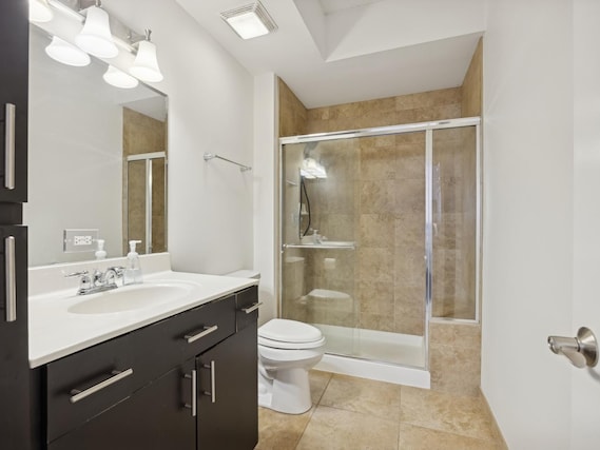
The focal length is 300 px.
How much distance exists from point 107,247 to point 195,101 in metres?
1.04

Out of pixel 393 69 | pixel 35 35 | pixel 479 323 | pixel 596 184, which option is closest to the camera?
pixel 596 184

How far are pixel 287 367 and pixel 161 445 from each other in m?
0.95

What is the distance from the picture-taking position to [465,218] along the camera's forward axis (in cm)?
221

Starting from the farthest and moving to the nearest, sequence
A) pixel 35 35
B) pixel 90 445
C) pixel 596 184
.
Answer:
pixel 35 35 → pixel 90 445 → pixel 596 184

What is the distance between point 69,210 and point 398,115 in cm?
276

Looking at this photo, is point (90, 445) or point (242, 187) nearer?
point (90, 445)

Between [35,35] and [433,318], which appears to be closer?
[35,35]

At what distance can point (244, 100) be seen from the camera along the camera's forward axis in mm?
2382

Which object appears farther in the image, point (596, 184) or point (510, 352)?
point (510, 352)

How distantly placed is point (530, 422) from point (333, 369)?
1.34m

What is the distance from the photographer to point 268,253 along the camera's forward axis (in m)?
2.48

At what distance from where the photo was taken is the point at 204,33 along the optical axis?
1.93 m

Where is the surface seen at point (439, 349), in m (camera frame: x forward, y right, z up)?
(2.09, 0.94, -0.85)

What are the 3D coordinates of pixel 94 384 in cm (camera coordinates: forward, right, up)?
(68, -48, -37)

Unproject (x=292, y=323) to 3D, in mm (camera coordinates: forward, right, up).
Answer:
(2048, -55, -668)

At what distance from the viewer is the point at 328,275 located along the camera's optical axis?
285cm

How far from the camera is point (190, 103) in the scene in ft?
5.92

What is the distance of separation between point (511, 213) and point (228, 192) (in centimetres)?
168

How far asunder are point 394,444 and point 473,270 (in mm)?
1209

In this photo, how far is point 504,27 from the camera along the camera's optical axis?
156 centimetres

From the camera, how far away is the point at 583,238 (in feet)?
1.92

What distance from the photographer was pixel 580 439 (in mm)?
586
